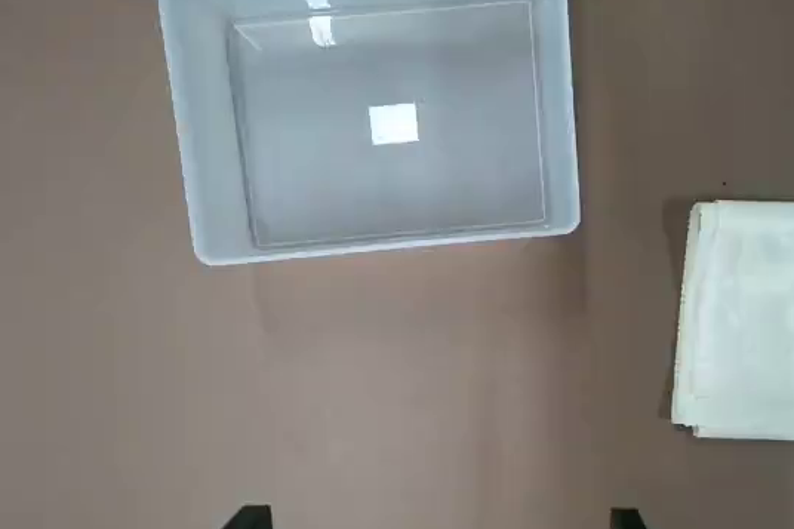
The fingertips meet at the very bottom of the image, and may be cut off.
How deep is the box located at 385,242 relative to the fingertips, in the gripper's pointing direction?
About 13.8 in, forward only.
